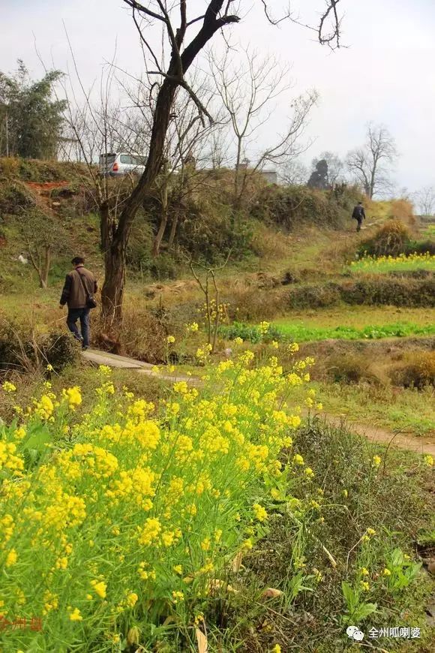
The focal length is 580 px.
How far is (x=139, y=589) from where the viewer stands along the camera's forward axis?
2371 millimetres

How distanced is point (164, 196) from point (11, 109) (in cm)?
1172

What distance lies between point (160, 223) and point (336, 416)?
22135mm

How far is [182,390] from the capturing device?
2947 millimetres

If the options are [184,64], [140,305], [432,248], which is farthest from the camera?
[432,248]

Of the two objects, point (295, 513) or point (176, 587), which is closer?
point (176, 587)

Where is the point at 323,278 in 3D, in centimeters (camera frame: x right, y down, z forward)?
(401, -180, 2200)

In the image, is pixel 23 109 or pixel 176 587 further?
pixel 23 109

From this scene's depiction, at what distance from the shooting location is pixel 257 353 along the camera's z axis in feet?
33.9

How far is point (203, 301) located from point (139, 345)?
24.9ft

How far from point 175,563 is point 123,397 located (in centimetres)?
314

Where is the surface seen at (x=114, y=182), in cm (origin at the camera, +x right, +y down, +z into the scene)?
(-452, -630, 2550)

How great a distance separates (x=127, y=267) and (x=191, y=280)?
3872 mm

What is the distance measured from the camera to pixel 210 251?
2828cm

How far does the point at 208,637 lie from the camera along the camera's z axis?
2477 millimetres

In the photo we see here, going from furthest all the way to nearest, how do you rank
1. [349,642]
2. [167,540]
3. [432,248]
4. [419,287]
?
1. [432,248]
2. [419,287]
3. [349,642]
4. [167,540]

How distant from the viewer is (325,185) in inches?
2014

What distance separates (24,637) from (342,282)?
19.8 meters

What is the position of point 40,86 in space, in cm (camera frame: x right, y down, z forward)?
(-944, -1275, 3094)

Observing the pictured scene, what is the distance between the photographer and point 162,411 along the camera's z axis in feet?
15.3

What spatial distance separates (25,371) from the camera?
279 inches

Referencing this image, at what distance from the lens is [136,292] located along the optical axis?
771 inches

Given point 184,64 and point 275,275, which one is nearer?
point 184,64
